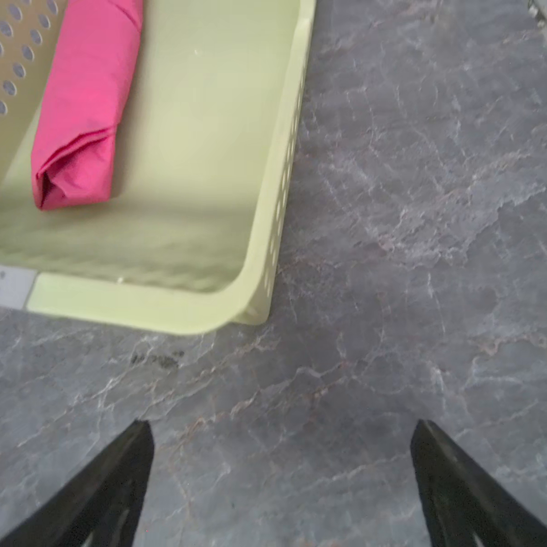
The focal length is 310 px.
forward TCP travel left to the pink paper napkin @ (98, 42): 18.5 cm.
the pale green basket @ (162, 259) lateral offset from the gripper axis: Left 6.6 cm.
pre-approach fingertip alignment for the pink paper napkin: Left 11.9 cm; up 11.9 cm.
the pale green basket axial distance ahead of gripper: 9.7 cm.
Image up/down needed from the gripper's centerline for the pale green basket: Up.
